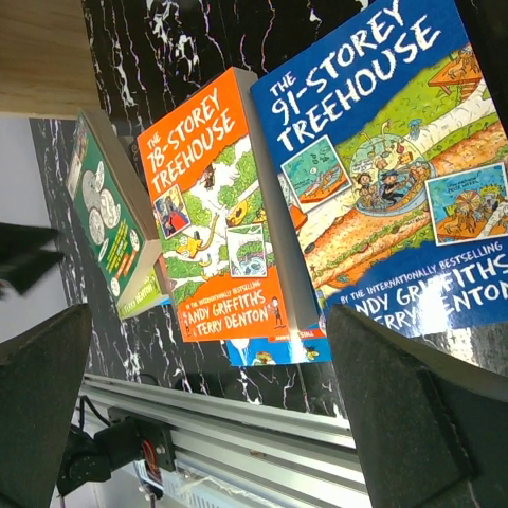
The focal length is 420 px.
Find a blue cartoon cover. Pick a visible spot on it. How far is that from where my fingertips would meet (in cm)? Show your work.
Where the fingertips would meet: at (207, 312), depth: about 14.9 cm
Blue cartoon cover: at (421, 235), depth: about 23.7 cm
Forward = object depth - fingertip depth = 23.7 - 14.9 = 8.8 cm
Right of the fingertips: about 12.2 cm
Down from the fingertips: about -3.3 cm
Distance = sqrt(forward^2 + right^2 + down^2) = sqrt(8.8^2 + 12.2^2 + (-3.3)^2) = 15.4 cm
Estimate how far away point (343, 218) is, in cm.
26.5
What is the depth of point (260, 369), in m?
0.418
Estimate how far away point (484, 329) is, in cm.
25.2
